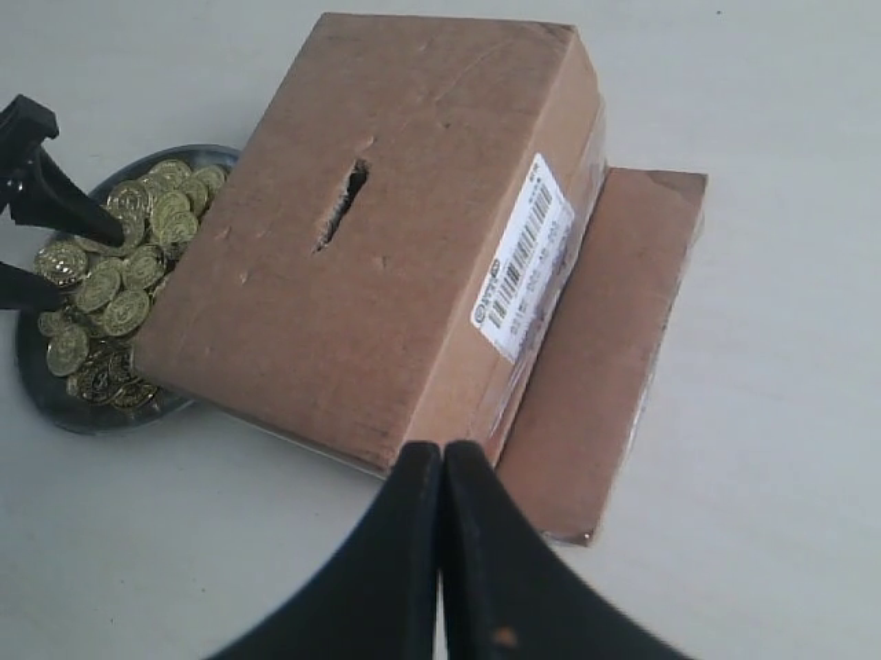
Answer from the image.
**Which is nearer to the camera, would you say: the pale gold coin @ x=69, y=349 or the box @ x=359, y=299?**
the box

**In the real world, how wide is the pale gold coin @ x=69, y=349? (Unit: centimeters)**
about 3.1 cm

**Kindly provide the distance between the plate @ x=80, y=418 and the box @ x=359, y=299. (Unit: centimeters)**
about 24.1 cm

